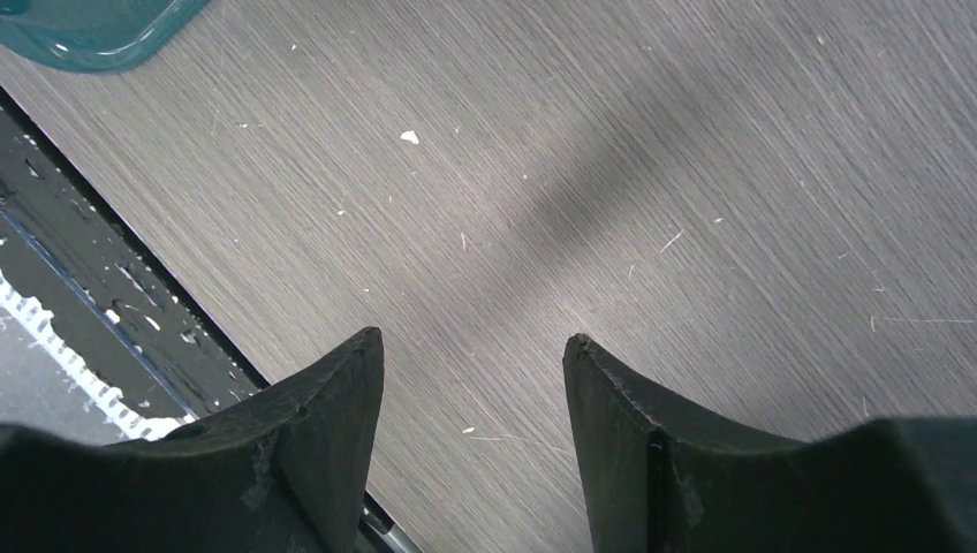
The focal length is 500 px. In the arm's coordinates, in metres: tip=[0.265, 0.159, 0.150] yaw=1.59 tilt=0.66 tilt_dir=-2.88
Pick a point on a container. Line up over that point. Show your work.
Container: pixel (92, 28)
Going straight down, the gripper lands at: (521, 257)
Offset right in the picture ≈ -0.261 m
Offset up in the picture ≈ 0.133 m
Picture right, in the arm's axes = (cos(yaw), sin(yaw)) = (cos(1.59), sin(1.59)) = (-0.019, 1.000)
Picture up, in the arm's axes = (-sin(yaw), cos(yaw)) = (-1.000, -0.019)
Move = offset right · picture right + offset up · picture up = -0.261 · (-0.019, 1.000) + 0.133 · (-1.000, -0.019) = (-0.128, -0.264) m
New position = tip + move = (0.265, 0.159) + (-0.128, -0.264) = (0.137, -0.105) m
Length of the move = √((-0.128)² + (-0.264)²) = 0.293 m
Already lined up (within 0.02 m)? 0.293 ≥ 0.02, so no
